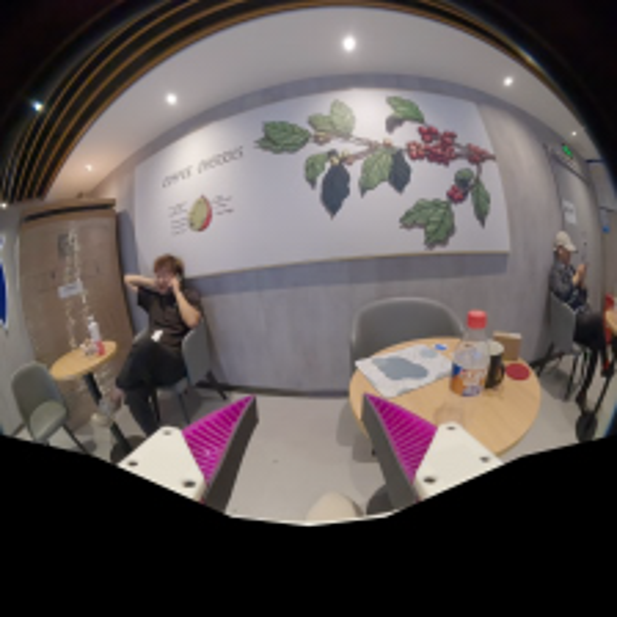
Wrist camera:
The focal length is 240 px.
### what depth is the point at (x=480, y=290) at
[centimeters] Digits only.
135.1

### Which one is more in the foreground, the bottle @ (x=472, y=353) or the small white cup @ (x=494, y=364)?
bottle

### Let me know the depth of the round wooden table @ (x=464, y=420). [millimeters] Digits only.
319

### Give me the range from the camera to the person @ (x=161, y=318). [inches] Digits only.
58.0

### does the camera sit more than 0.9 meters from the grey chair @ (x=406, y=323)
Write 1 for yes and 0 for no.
1

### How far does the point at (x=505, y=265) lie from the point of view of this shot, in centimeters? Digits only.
126.4

